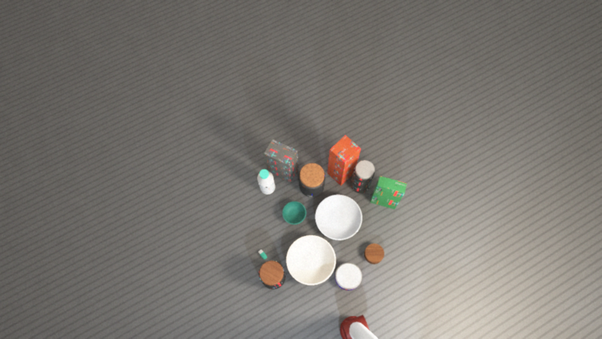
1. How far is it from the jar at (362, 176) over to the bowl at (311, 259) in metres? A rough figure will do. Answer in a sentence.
The Euclidean distance from the jar at (362, 176) to the bowl at (311, 259) measures 0.3 meters.
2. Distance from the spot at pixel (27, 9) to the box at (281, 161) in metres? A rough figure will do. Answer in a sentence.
The distance of the box at (281, 161) from the spot at pixel (27, 9) is about 1.4 meters.
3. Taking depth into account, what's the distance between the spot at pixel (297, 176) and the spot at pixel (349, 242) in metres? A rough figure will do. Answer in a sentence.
The real-world distance between the spot at pixel (297, 176) and the spot at pixel (349, 242) is approximately 0.3 meters.
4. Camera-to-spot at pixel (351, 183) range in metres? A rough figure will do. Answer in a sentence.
The spot at pixel (351, 183) lies at roughly 1.5 meters from the camera.
